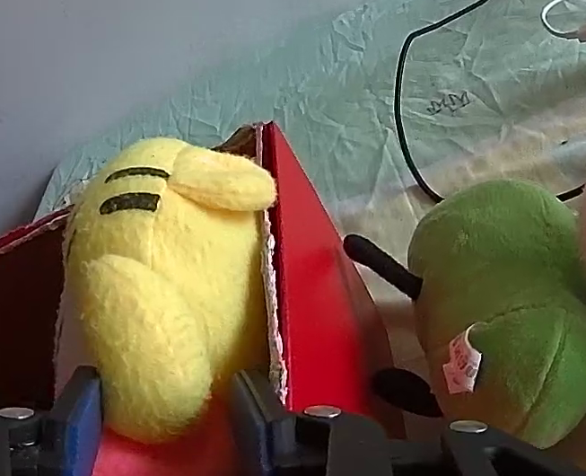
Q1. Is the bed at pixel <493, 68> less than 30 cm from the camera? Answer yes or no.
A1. No

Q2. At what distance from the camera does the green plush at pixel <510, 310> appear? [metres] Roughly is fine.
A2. In camera coordinates, the green plush at pixel <510, 310> has a depth of 0.19 m.

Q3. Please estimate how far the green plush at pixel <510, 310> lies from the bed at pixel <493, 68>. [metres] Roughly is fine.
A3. The vector from the green plush at pixel <510, 310> to the bed at pixel <493, 68> has a length of 0.29 m.

